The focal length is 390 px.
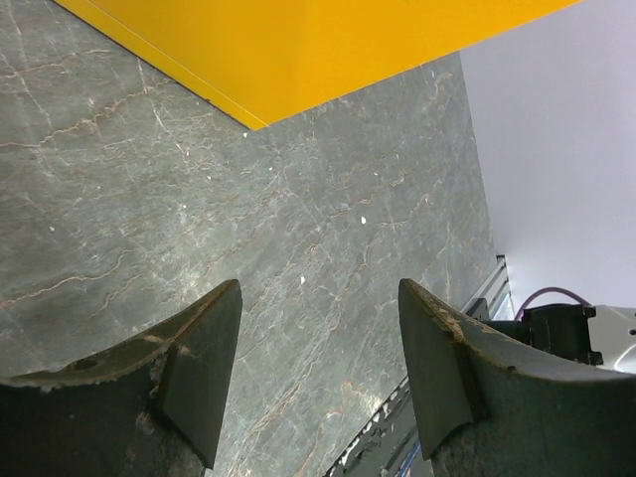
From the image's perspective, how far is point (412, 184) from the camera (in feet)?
1.401

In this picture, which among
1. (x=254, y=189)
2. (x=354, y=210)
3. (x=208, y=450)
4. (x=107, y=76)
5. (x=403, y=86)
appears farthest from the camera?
(x=403, y=86)

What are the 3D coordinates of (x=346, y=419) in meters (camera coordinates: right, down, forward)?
(0.016, 0.129, 0.273)

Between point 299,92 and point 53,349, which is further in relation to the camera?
point 299,92

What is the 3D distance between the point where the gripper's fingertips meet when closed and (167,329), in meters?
0.065

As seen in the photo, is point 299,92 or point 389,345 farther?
point 389,345

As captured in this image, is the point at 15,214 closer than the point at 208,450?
No

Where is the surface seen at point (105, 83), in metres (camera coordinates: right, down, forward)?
(-0.093, -0.065, 0.163)

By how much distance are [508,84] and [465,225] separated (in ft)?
0.990

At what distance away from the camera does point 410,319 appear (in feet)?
0.414

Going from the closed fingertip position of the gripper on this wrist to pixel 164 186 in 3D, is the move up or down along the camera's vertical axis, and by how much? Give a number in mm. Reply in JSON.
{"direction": "up", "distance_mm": 43}

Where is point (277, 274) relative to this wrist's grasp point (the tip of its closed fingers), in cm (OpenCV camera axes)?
(-2.5, 0.3, 8.5)

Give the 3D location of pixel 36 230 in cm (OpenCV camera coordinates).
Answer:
(-10.2, -0.3, 13.6)

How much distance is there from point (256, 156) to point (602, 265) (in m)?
0.689

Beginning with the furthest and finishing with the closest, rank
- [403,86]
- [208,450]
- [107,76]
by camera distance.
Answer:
[403,86], [107,76], [208,450]

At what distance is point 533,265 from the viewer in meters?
0.729

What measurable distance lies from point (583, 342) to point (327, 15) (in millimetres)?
408

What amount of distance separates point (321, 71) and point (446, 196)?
1.264 feet

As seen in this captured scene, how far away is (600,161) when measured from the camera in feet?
2.092

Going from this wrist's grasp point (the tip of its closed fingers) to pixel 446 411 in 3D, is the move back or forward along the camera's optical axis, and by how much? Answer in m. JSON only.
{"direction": "back", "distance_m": 0.057}

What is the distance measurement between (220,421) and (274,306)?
11.5 centimetres

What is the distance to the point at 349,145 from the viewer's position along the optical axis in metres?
0.324

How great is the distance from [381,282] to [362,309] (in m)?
0.041

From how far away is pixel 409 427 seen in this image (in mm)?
346

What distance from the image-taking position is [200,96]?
7.98 inches

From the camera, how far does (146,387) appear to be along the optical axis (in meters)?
0.067

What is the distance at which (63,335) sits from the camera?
139mm
